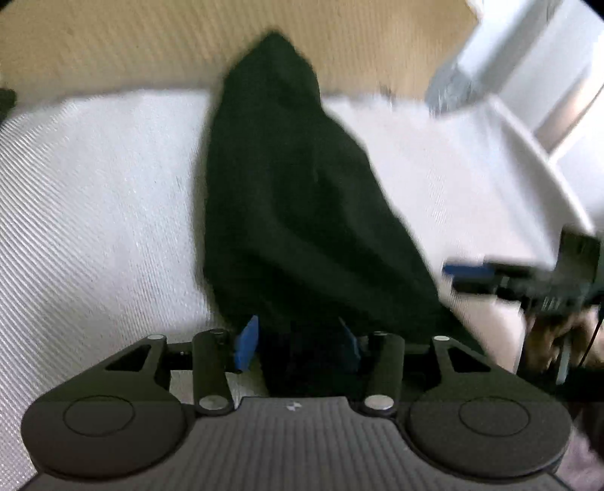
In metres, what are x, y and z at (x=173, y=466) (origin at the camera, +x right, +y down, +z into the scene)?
(-0.025, 0.040, 0.037)

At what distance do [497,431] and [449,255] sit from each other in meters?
0.297

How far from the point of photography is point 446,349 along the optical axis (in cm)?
8.2

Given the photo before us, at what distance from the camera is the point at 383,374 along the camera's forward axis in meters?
0.072

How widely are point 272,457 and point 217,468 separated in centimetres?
1.1

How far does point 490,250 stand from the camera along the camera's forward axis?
1.145ft

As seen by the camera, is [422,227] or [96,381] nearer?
[96,381]

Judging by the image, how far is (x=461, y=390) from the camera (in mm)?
57

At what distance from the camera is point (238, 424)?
51 mm

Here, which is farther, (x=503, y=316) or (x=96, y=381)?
(x=503, y=316)

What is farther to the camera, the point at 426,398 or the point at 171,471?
the point at 426,398

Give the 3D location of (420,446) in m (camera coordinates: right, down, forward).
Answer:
(0.023, 0.039, 0.043)

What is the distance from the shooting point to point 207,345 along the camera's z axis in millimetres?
93

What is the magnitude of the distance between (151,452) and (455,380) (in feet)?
0.244

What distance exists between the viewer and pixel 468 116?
541mm

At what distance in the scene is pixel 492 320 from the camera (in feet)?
0.921

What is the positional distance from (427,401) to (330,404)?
0.024m
